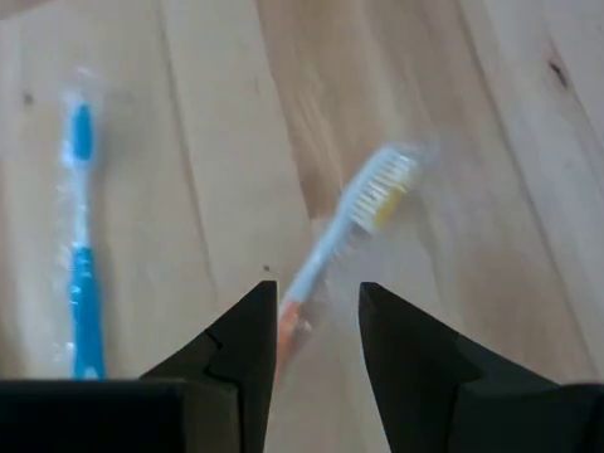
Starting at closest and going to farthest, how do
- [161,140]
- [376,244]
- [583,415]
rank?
[583,415]
[376,244]
[161,140]

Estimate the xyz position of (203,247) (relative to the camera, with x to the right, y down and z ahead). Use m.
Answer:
(-0.041, 0.009, 0.166)

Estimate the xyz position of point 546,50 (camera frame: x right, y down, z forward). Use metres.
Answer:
(0.091, -0.065, 0.156)

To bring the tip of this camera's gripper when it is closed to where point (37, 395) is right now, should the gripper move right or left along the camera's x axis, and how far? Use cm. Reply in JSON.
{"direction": "left", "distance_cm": 2.7}

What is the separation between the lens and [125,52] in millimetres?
187

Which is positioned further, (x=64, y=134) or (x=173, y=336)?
(x=64, y=134)

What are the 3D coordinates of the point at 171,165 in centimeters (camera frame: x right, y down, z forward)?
(-5.6, -2.6, 17.4)

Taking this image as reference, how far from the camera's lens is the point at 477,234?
0.150m

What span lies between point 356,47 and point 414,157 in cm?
5.3

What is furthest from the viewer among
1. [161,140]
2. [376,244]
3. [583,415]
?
[161,140]

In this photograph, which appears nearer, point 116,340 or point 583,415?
point 583,415

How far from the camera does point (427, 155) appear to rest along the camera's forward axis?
0.157 metres

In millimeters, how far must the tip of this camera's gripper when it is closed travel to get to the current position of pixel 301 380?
57

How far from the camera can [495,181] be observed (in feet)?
0.497

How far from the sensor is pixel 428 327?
0.251 feet

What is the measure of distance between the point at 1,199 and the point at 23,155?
0.076ft

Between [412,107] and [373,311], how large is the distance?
0.101m

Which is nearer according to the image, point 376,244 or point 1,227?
point 376,244

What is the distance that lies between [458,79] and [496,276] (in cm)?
7.5

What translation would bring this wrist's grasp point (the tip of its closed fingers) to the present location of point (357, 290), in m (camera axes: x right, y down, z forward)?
(0.016, 0.005, 0.044)

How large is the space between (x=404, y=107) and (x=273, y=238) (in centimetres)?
7.2

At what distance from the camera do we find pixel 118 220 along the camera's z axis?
174 millimetres

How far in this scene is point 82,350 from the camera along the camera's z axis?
161mm

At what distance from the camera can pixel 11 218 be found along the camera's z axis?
0.600ft

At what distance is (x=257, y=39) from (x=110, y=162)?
0.280ft

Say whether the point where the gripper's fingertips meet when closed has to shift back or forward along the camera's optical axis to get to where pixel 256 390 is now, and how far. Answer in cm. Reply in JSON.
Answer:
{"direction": "back", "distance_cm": 3.8}

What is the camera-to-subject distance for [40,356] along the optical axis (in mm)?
170
